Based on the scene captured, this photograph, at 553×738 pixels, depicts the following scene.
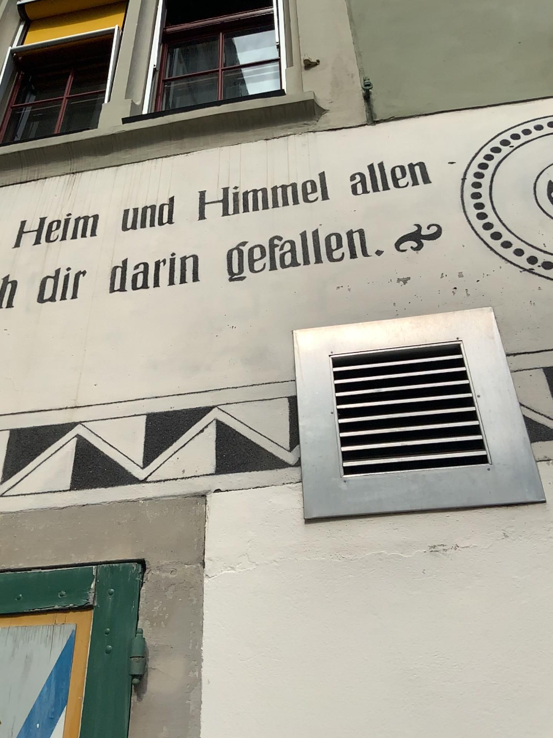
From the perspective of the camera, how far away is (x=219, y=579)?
1.47 m

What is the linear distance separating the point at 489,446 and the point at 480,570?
0.30m

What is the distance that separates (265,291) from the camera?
1.88 meters

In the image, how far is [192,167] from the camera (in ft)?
7.42

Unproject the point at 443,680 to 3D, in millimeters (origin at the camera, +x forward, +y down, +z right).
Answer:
(1276, 661, 349)

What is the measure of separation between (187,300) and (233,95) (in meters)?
1.40

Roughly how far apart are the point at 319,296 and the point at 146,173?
92cm

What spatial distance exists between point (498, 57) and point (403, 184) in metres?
0.71

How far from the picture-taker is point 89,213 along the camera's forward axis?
2227 mm

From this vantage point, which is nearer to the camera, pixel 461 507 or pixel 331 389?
pixel 461 507

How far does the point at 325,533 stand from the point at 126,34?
99.2 inches

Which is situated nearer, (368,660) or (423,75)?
(368,660)

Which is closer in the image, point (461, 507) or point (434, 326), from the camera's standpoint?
point (461, 507)

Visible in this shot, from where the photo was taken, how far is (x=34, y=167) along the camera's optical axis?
95.0 inches

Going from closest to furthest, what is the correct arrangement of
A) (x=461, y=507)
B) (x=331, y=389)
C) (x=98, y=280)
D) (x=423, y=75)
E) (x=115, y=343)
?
(x=461, y=507) → (x=331, y=389) → (x=115, y=343) → (x=98, y=280) → (x=423, y=75)

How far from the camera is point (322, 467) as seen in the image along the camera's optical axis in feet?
5.04

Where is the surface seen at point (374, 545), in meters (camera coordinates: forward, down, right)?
(1.43, 0.43, 0.23)

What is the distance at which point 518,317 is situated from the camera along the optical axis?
1.69 m

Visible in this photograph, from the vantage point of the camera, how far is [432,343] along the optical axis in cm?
171

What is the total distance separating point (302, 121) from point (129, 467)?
142 centimetres

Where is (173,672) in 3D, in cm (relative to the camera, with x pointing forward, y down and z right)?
(138, 70, -23)

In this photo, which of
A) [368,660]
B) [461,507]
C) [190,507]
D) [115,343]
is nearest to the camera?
[368,660]

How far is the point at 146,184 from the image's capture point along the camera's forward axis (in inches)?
89.0
